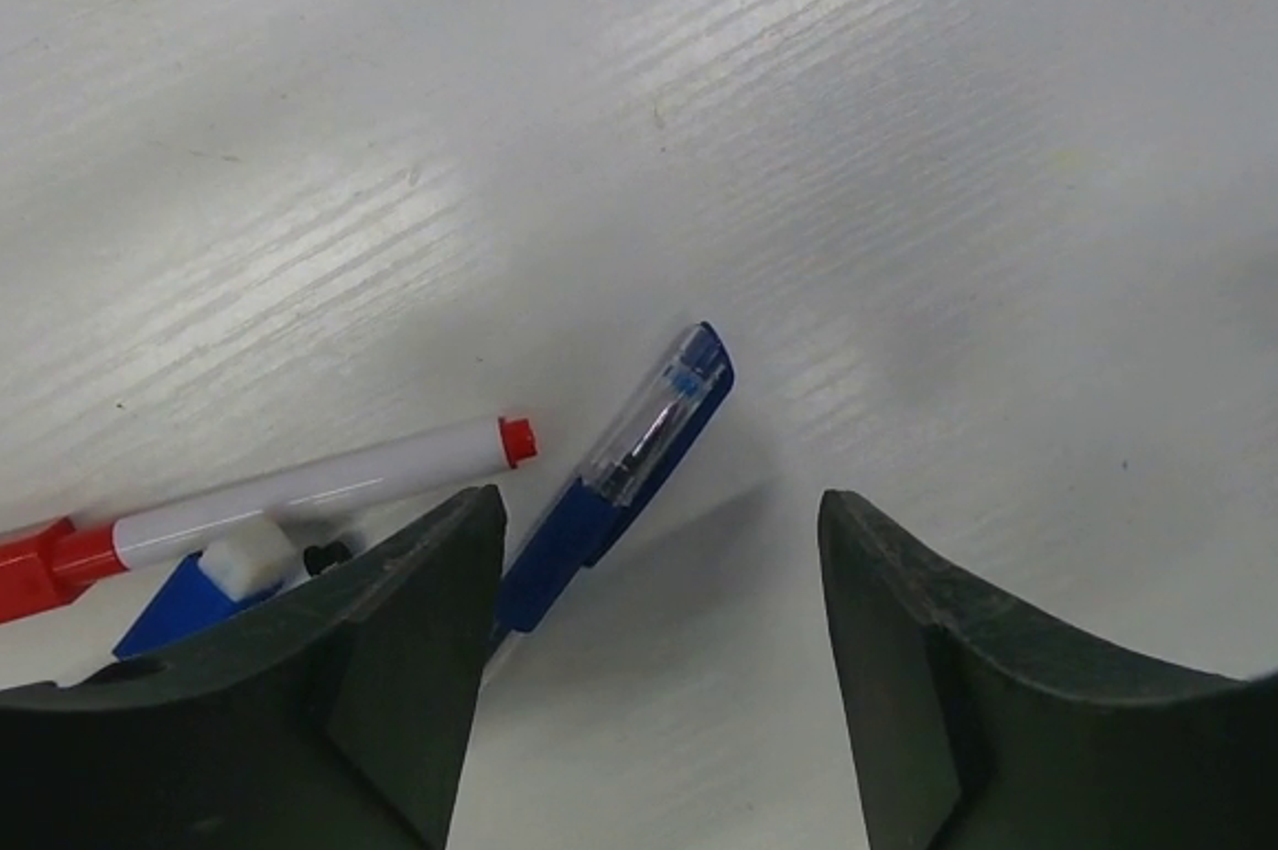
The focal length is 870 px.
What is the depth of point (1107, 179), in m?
0.16
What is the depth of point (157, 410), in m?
0.15
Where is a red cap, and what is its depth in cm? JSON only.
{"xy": [518, 441], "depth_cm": 15.1}
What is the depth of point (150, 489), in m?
0.15
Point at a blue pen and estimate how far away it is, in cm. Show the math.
Location: (679, 397)
Edge pixels: (578, 471), (636, 515)
Size in the image = sqrt((636 - 578)^2 + (515 - 471)^2) = 73 px
Real size: about 1.3 cm
Distance = focal length * real size / size in the image = 870 * 1.3 / 73 = 15.5 cm
